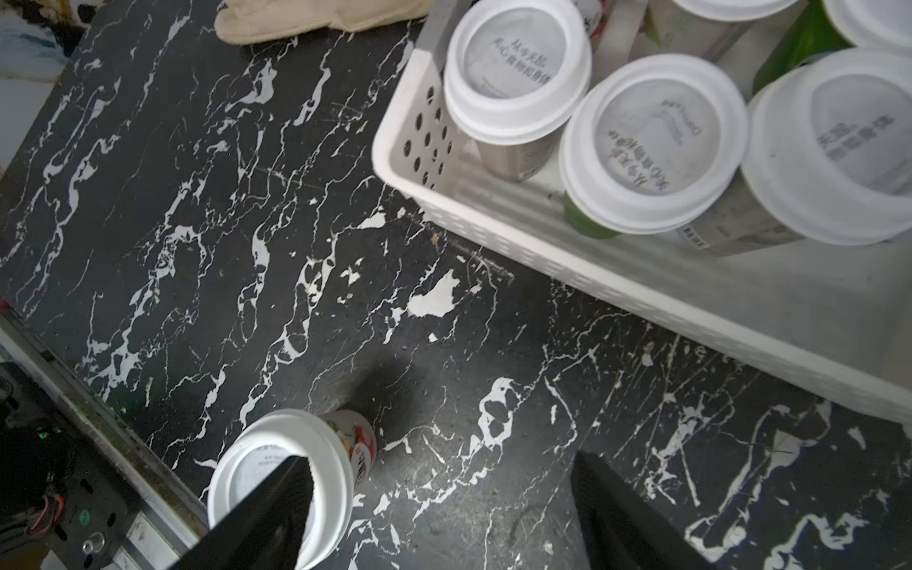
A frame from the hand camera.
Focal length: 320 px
[request] Question for the scene: gripper goes 5.3 in ahead in its facing direction — is the white plastic basket near (805, 307) still beyond it?
A) No
B) Yes
[reply] A
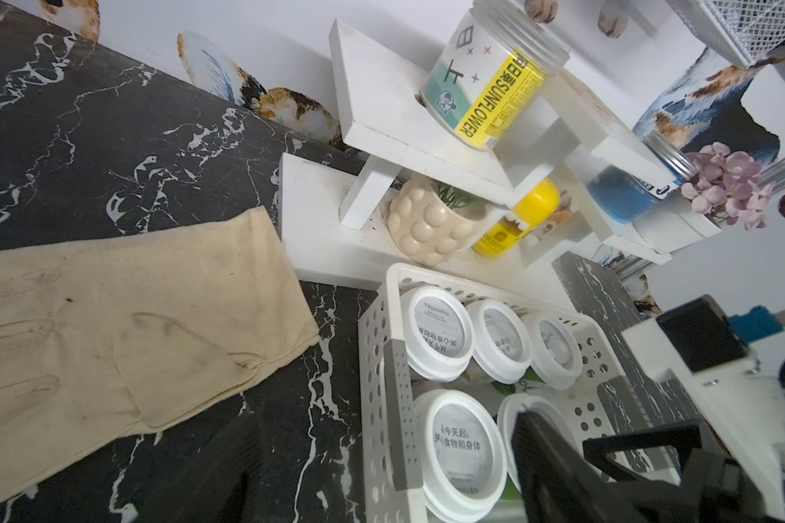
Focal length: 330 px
[request] Question for the scene: gripper goes 20 in ahead in its facing direction — is the jar near (502, 56) still beyond it?
A) No
B) Yes
[reply] A
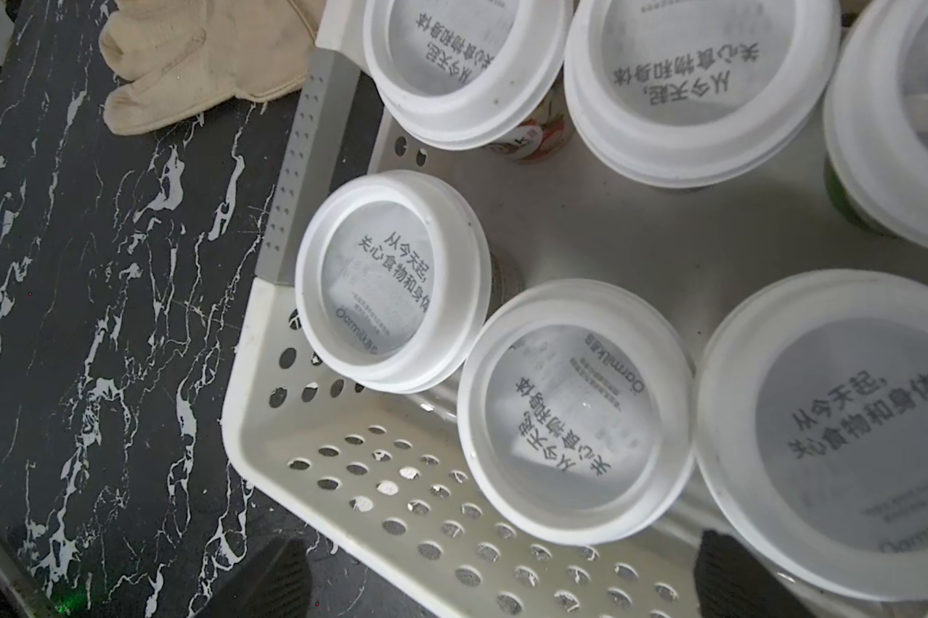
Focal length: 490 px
[request] Question for the scene: gripper goes 2 in ahead in its facing direction — is the white plastic basket near (589, 616) still beyond it?
A) No
B) Yes
[reply] A
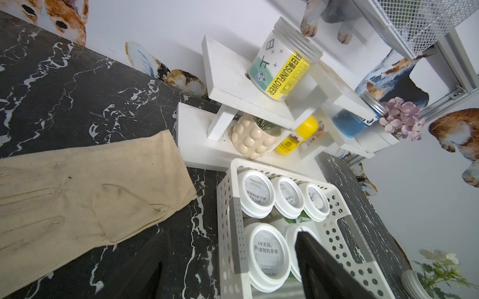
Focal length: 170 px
[request] Question for the scene: gripper goes 2.2 in ahead in its facing direction — is the white perforated basket near (235, 285) still beyond it?
A) Yes
B) No
[reply] B
